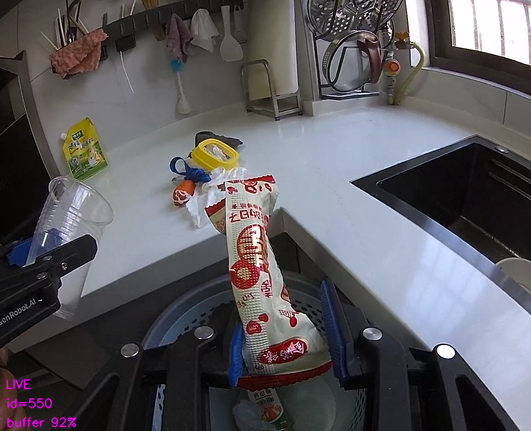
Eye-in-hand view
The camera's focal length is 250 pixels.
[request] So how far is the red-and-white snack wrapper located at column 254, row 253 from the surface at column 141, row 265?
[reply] The straight-line distance between the red-and-white snack wrapper located at column 254, row 253 and the surface at column 141, row 265 is 19.3 centimeters.
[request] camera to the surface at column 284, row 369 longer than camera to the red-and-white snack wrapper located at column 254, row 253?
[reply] No
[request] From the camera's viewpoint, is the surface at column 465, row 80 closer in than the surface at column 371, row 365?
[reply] No
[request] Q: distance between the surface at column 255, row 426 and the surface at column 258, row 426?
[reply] The distance from the surface at column 255, row 426 to the surface at column 258, row 426 is 0.5 centimeters.
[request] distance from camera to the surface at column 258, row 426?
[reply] From where the picture was taken, the surface at column 258, row 426 is about 29.6 centimeters away.
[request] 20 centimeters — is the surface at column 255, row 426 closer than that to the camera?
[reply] No
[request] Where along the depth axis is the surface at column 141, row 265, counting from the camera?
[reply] The surface at column 141, row 265 appears at a camera distance of 24.1 centimeters.
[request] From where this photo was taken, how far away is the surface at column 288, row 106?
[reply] In camera coordinates, the surface at column 288, row 106 has a depth of 61.8 centimeters.
